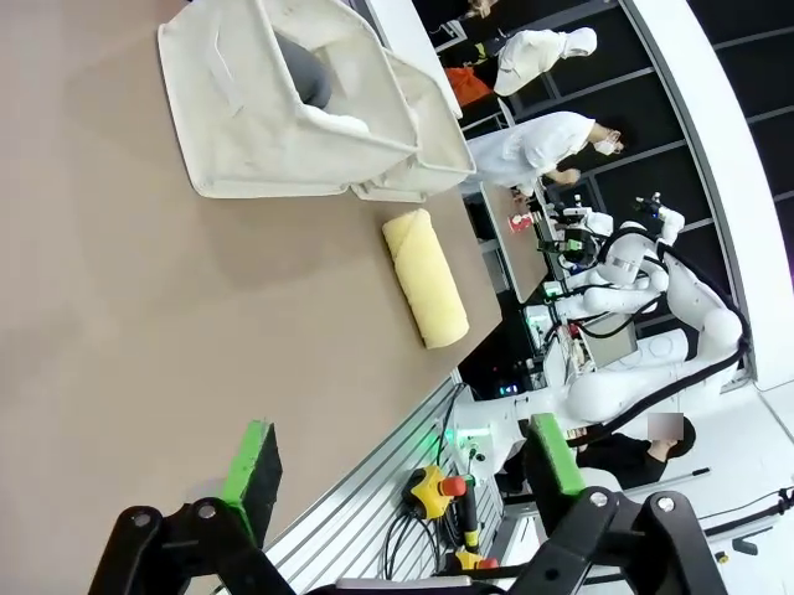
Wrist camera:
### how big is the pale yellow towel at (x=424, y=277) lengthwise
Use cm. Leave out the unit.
21.0

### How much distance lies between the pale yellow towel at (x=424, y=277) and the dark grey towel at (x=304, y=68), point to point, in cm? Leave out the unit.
34.2

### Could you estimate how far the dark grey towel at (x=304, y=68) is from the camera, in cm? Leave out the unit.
48.5

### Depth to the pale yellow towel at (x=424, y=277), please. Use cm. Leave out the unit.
66.8

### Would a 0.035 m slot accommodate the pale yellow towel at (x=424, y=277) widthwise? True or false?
False.

